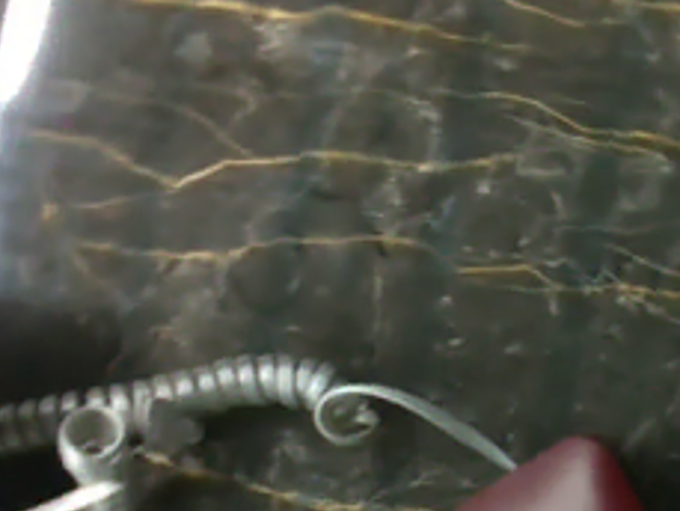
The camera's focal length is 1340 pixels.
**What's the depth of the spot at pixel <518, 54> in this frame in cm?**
34.9

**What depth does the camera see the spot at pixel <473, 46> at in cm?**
35.2

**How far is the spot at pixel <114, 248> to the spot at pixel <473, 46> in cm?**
10.9

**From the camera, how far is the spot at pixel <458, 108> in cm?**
35.1

